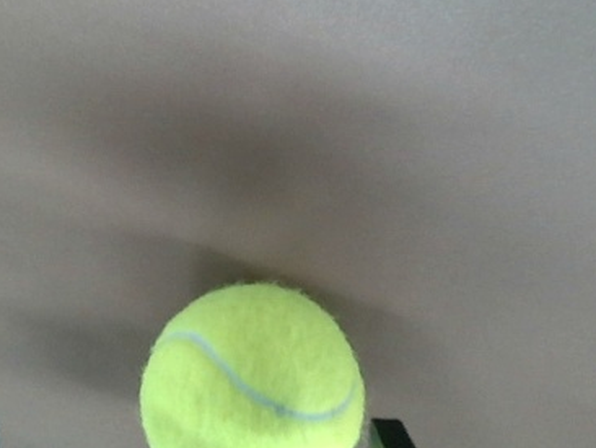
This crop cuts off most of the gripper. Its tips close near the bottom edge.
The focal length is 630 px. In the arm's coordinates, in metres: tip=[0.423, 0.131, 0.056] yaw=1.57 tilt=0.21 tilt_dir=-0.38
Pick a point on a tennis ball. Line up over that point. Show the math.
Tennis ball: pixel (251, 398)
Spot straight below the gripper: (192, 423)
Offset right in the image: about 0.015 m
Offset up in the image: about 0.008 m
Image right, in the arm's axes = (cos(yaw), sin(yaw)) = (cos(1.57), sin(1.57)) = (0.001, 1.000)
Image up, in the arm's axes = (-sin(yaw), cos(yaw)) = (-1.000, 0.001)
Move = offset right * image right + offset up * image up = 0.015 * (0.001, 1.000) + 0.008 * (-1.000, 0.001) = (-0.008, 0.015) m
New position = tip + move = (0.423, 0.131) + (-0.008, 0.015) = (0.415, 0.146) m
Length of the move = sqrt((-0.008)^2 + 0.015^2) = 0.017 m
Already lined up (within 0.02 m)? 0.017 < 0.02, so yes
